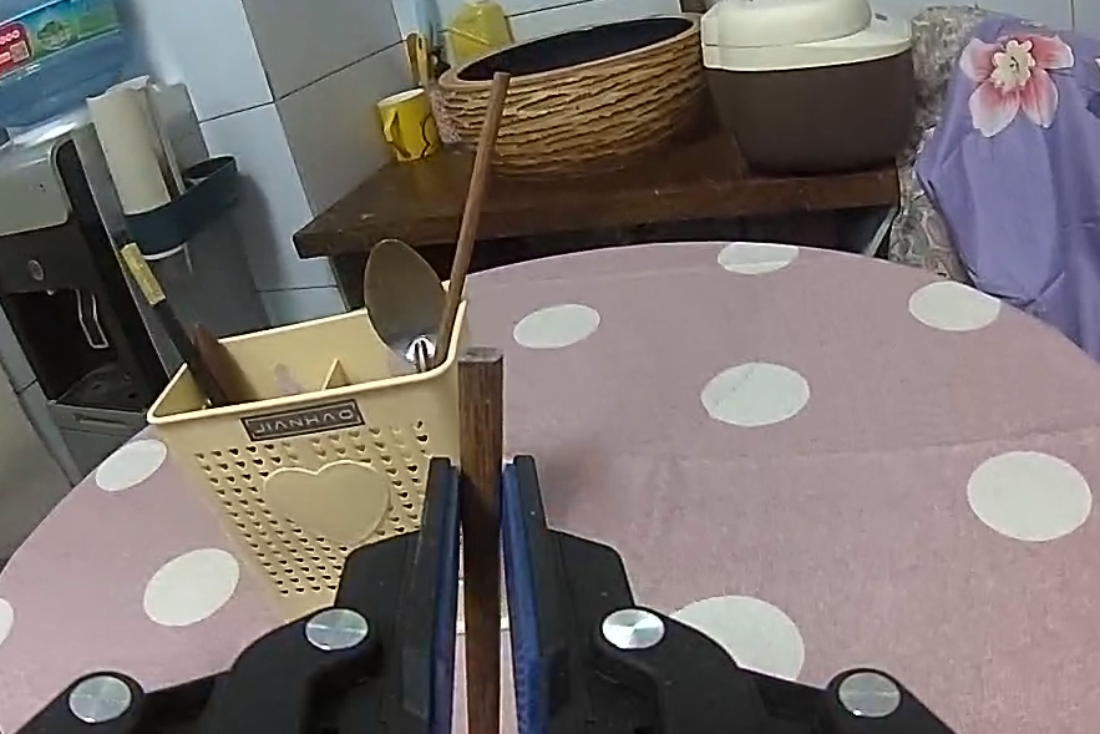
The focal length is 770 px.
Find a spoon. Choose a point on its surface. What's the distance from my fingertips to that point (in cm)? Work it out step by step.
Where the fingertips would meet: pixel (484, 497), depth ≈ 12.9 cm
Spoon: pixel (404, 294), depth ≈ 34.3 cm
Forward = object depth - fingertip depth = 34.3 - 12.9 = 21.4 cm
Right of the fingertips ≈ -3.4 cm
Down from the fingertips ≈ -3.3 cm
Distance = √(forward² + right² + down²) = √(21.4² + (-3.4)² + (-3.3)²) = 21.9 cm
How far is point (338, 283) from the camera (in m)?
1.170
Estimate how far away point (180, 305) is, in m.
1.072
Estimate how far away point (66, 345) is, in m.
1.114
